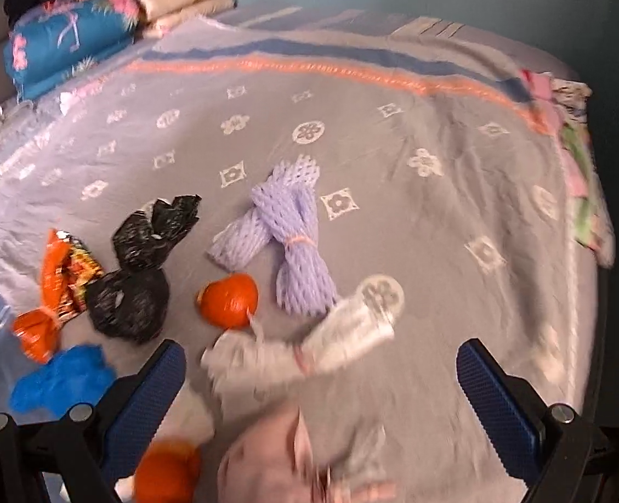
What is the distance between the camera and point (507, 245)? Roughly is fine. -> Looks like 11 inches.
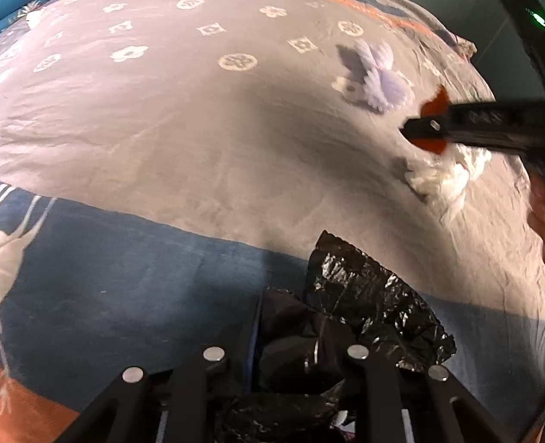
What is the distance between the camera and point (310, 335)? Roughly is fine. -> Looks like 3 inches.
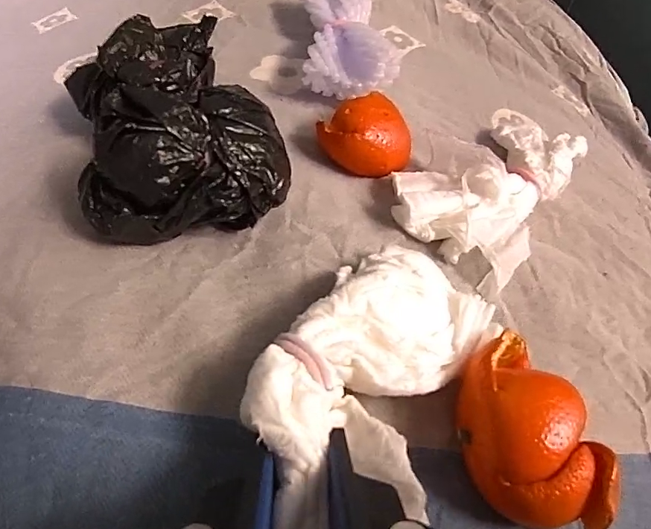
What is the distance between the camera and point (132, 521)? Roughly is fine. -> Looks like 4 inches.
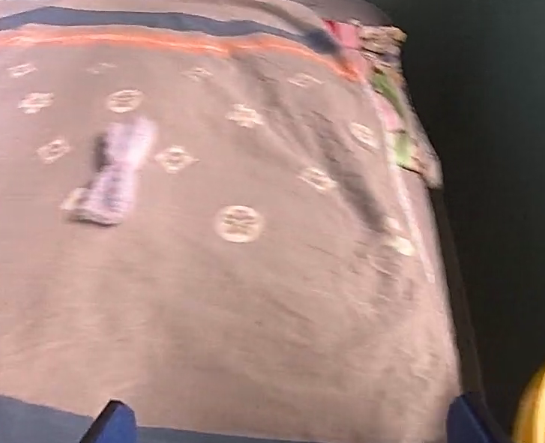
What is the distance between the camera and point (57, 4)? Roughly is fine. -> Looks like 31 inches.
